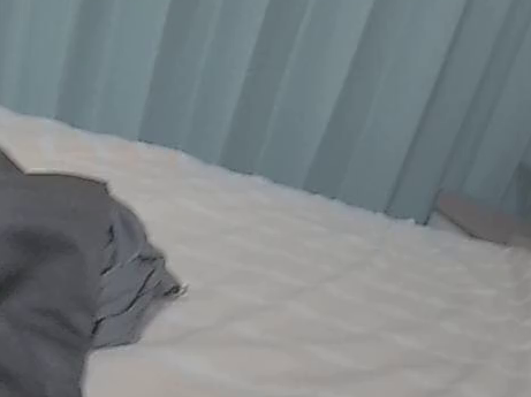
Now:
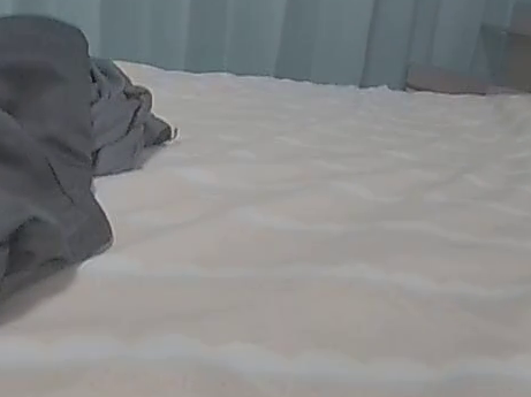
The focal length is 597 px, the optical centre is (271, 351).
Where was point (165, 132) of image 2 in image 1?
[175, 288]
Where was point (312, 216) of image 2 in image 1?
out of view
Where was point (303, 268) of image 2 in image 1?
out of view
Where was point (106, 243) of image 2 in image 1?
out of view
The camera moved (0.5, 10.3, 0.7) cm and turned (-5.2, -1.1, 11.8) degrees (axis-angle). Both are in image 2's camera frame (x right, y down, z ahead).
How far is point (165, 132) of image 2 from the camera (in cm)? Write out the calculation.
Match in image 1: (175, 288)
Lens distortion: too large to triangulate
Estimated depth: about 48.3 cm
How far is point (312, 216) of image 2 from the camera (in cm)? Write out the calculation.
Match in image 1: out of view, so can't triangulate
Estimated depth: about 35.5 cm
